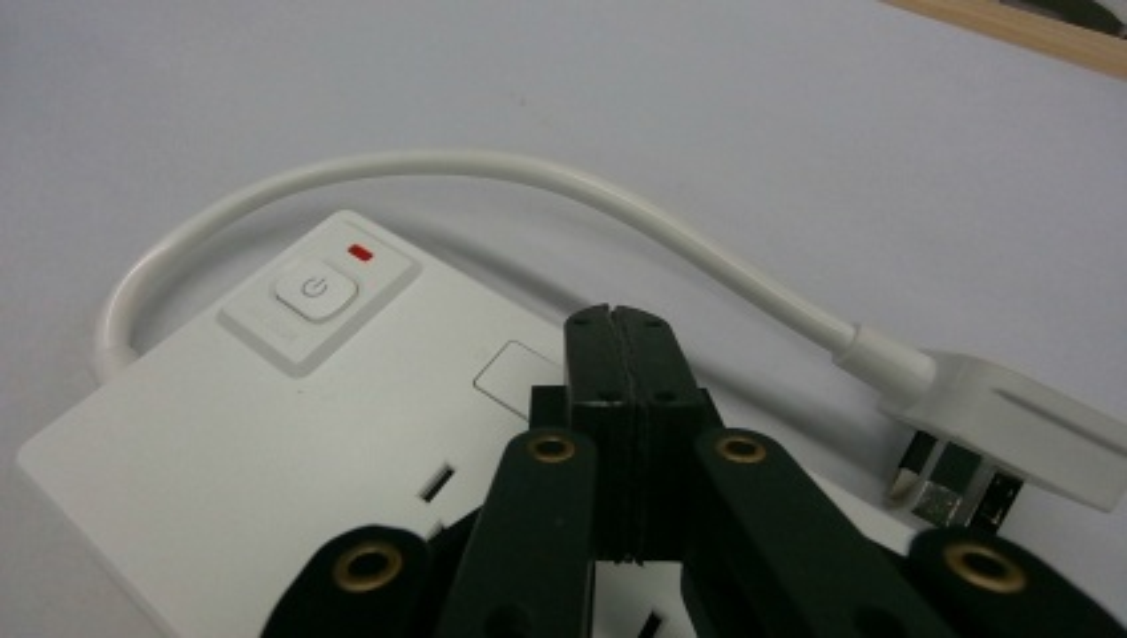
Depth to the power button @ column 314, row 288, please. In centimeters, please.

About 12.9 centimeters.

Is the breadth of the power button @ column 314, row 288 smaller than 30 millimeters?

Yep.

